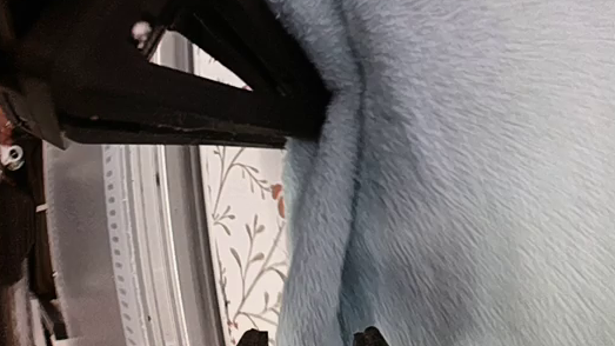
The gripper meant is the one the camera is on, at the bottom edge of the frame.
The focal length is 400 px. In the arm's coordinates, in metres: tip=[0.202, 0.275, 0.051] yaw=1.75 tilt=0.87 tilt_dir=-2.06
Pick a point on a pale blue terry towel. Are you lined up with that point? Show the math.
Pale blue terry towel: pixel (482, 7)
Spot straight below the gripper: (382, 308)
Offset right in the image ≈ 0.035 m
Offset up in the image ≈ 0.089 m
Image right, in the arm's axes = (cos(yaw), sin(yaw)) = (cos(1.75), sin(1.75)) = (-0.178, 0.984)
Image up, in the arm's axes = (-sin(yaw), cos(yaw)) = (-0.984, -0.178)
Move = offset right × image right + offset up × image up = 0.035 × (-0.178, 0.984) + 0.089 × (-0.984, -0.178) = (-0.094, 0.019) m
Target = tip + move = (0.202, 0.275) + (-0.094, 0.019) = (0.108, 0.294) m
Length of the move = √((-0.094)² + 0.019²) = 0.096 m
Lined up (within 0.02 m)? 0.096 ≥ 0.02, so no
